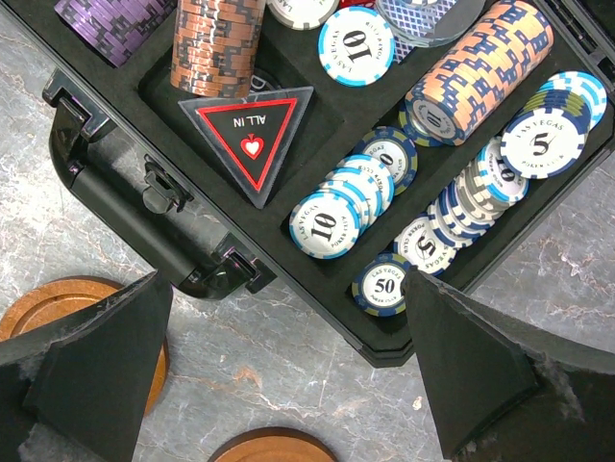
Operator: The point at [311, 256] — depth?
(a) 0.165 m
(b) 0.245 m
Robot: b
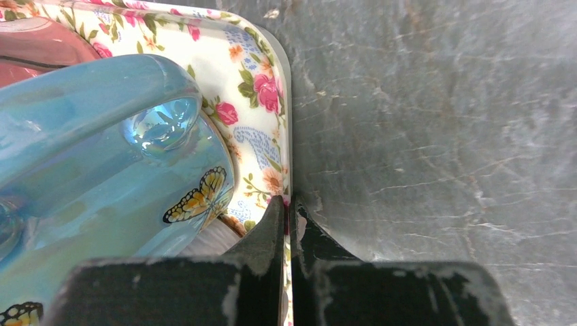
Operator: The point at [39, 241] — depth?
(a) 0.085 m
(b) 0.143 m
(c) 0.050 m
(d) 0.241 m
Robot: a
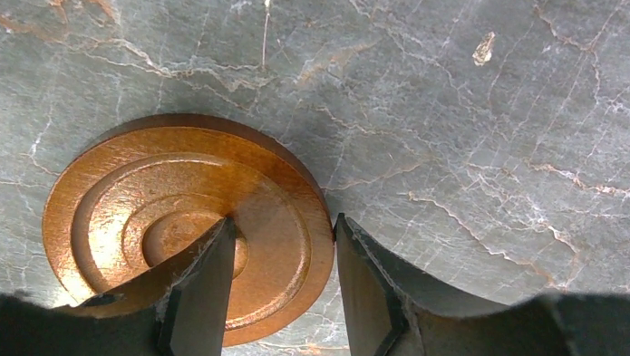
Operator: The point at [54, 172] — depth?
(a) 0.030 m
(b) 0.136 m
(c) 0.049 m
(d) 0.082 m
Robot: b
